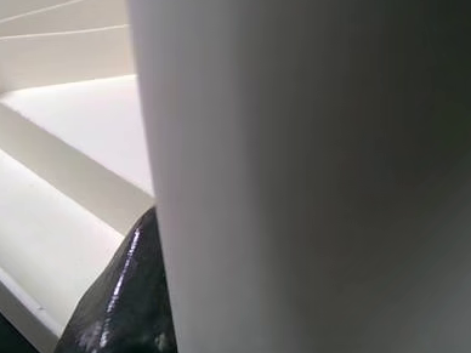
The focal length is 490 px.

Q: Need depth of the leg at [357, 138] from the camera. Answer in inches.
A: approx. 1.8 in
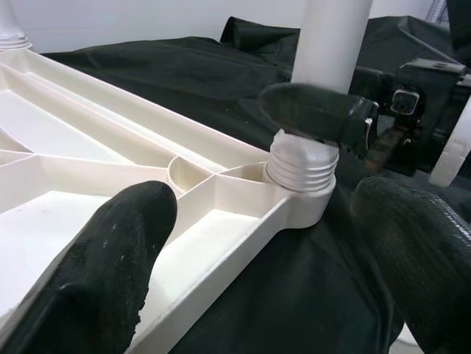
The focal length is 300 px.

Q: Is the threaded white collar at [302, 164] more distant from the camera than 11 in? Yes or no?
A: no
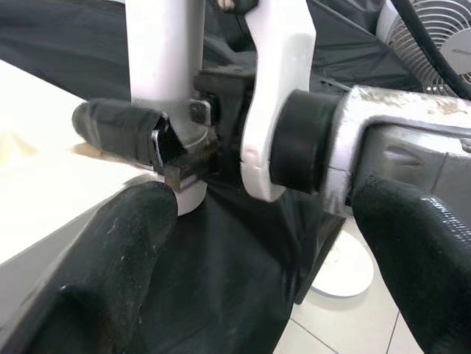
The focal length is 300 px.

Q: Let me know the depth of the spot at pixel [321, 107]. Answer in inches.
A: approx. 4.4 in
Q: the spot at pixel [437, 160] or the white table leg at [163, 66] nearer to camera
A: the spot at pixel [437, 160]
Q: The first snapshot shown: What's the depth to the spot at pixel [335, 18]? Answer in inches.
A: approx. 1.6 in
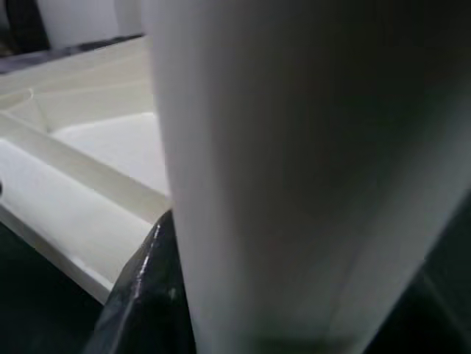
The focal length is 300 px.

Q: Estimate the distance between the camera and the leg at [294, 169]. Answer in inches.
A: approx. 1.9 in
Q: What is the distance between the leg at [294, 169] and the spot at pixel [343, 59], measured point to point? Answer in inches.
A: approx. 0.7 in
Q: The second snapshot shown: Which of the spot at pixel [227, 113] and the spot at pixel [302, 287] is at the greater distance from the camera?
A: the spot at pixel [227, 113]
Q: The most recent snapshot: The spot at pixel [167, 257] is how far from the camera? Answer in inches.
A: approx. 2.4 in
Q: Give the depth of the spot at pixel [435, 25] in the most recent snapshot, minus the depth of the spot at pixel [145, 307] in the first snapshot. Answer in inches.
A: -0.9 in
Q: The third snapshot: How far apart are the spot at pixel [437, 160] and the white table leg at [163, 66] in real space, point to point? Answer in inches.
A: approx. 4.5 in
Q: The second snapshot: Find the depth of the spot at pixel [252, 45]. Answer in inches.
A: approx. 23.2 in
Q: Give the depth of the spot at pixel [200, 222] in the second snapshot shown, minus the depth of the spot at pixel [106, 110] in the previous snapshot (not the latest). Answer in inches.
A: 2.5 in
